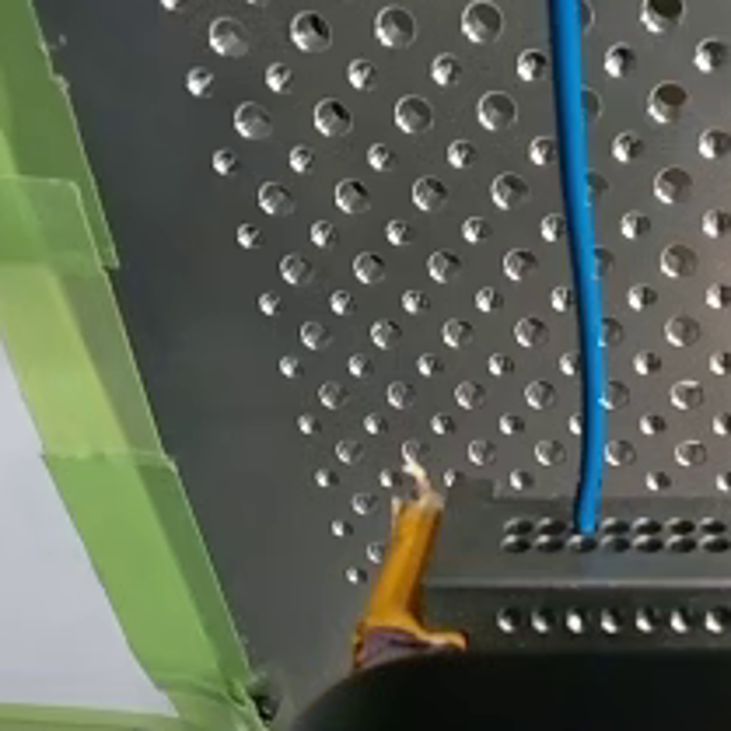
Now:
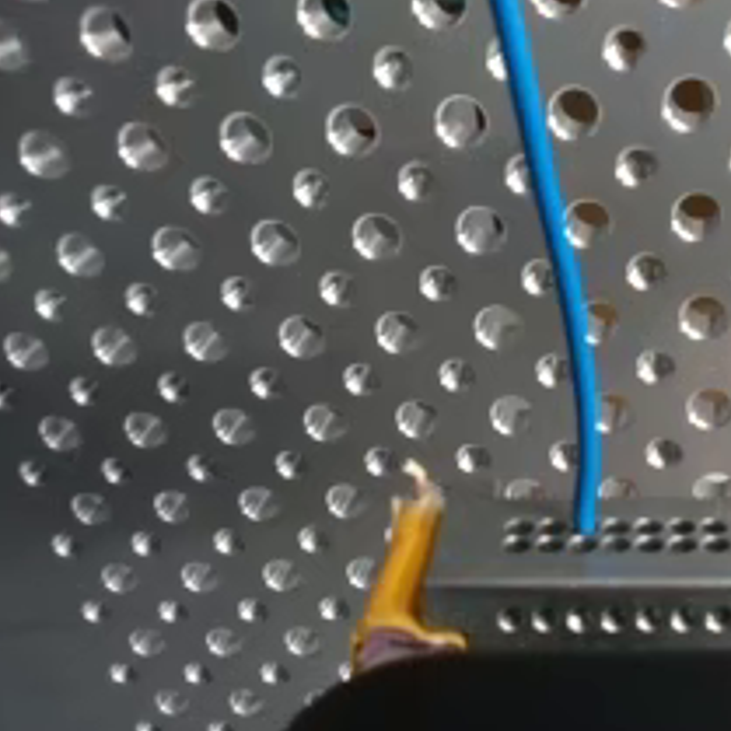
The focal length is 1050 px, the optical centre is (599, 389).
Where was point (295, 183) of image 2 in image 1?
[520, 60]
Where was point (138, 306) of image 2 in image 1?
[375, 162]
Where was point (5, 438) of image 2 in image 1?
[250, 274]
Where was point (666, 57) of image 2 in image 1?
out of view
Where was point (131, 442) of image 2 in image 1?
[356, 278]
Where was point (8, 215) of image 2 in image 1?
[275, 82]
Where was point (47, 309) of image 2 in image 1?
[298, 164]
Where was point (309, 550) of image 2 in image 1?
[495, 374]
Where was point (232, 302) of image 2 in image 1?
[455, 160]
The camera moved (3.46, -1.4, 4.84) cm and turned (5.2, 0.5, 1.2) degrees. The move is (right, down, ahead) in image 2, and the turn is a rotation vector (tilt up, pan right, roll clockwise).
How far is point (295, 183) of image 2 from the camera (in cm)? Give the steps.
In image 1: (520, 60)
Lens distortion: small
Corrected for the turn = (520, 60) rotated by (-5.2, -0.5, -1.2) degrees = (507, 164)
Shift in x = 507 - 295 = 212 px
Pixels from centre = 507 - 599 = -92 px
Depth = (focal length · move right - pixels from centre · move ahead) / shift = (1050 · 3.46 - (-92) · 4.84) / 212 = (3633 - (-445.28)) / 212 = 4078.28 / 212 = 19.2 cm
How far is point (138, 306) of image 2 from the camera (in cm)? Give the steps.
In image 1: (375, 162)
Lens distortion: small
Corrected for the turn = (375, 162) rotated by (-5.2, -0.5, -1.2) degrees = (365, 264)
Shift in x = 365 - 138 = 227 px
Pixels from centre = 365 - 599 = -234 px
Depth = (focal length · move right - pixels from centre · move ahead) / shift = (1050 · 3.46 - (-234) · 4.84) / 227 = (3633 - (-1132.56)) / 227 = 4765.56 / 227 = 21.0 cm
